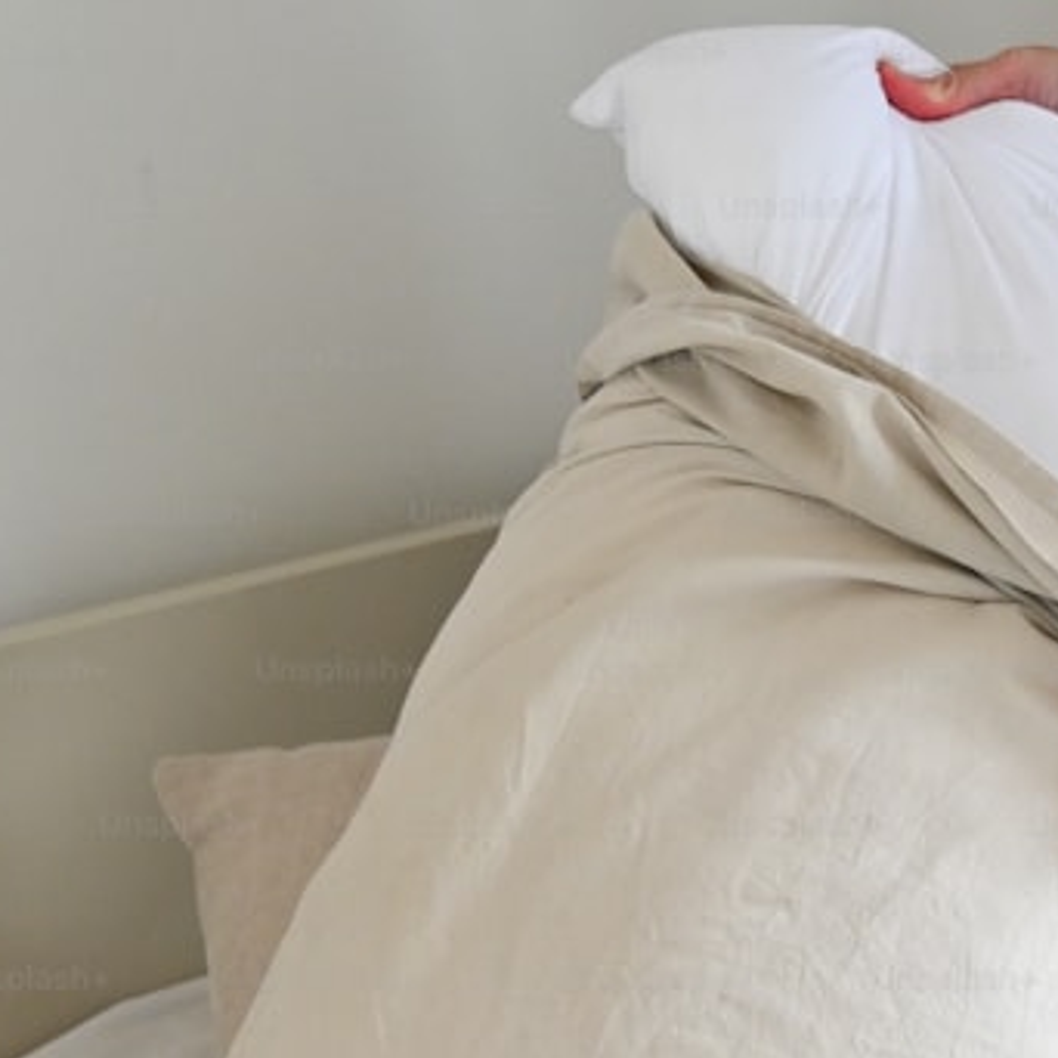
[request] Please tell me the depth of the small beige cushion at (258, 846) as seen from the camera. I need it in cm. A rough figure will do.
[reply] 209cm
